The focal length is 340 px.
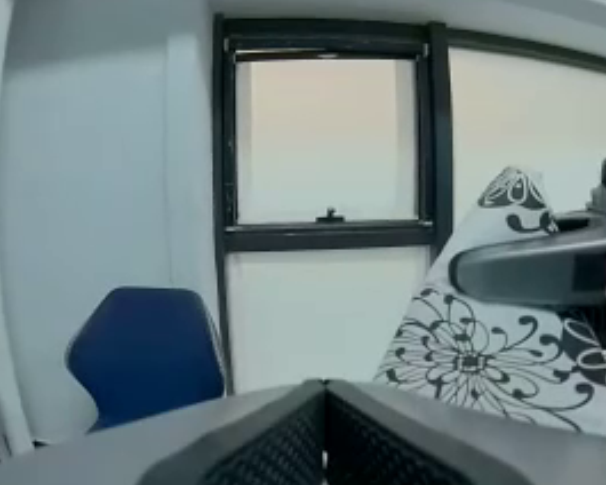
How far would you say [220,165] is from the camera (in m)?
1.30

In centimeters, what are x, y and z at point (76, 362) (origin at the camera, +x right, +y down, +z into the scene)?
(-63.0, 34.5, 85.8)

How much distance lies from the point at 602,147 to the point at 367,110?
1320 mm

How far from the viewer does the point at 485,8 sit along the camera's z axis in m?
1.06

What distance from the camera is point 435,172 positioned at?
1.31 meters

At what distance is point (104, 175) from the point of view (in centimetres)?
102.9

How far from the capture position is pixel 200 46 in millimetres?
1017

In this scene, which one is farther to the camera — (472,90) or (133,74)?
(472,90)

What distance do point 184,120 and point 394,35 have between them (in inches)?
36.03

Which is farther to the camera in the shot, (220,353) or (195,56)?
(195,56)

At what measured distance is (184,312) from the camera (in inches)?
35.14

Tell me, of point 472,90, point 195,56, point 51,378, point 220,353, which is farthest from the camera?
point 472,90

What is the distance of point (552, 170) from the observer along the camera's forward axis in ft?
4.66

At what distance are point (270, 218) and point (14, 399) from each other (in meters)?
1.14

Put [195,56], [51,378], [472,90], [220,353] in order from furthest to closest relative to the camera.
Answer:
[472,90] > [51,378] > [195,56] > [220,353]

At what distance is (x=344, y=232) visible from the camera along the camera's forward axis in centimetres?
135.8

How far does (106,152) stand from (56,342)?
0.72 m

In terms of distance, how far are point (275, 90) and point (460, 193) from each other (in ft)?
2.96

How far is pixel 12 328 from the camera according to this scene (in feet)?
3.60

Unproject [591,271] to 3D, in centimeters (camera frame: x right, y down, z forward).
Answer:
(13.9, 1.7, 13.8)

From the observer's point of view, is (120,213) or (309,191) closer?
(120,213)

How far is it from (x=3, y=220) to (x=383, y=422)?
146.1cm

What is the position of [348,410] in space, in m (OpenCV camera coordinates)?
(0.013, 0.051, 0.099)
